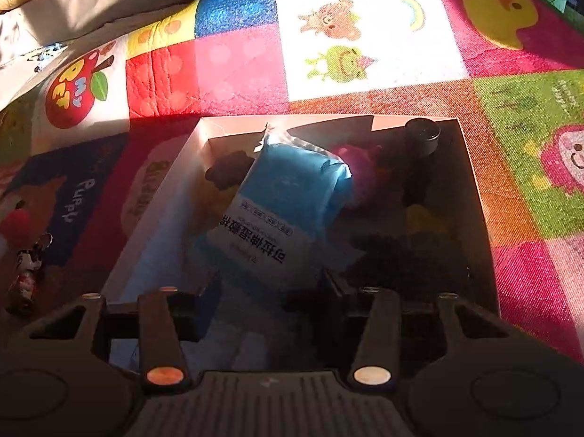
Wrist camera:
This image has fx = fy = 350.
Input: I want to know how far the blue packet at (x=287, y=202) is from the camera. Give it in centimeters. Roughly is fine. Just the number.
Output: 20
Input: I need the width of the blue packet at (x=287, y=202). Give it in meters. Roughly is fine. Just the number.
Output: 0.06
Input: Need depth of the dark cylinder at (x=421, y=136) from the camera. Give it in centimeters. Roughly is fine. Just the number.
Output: 21
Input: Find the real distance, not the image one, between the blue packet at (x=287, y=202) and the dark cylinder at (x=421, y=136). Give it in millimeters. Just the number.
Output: 96
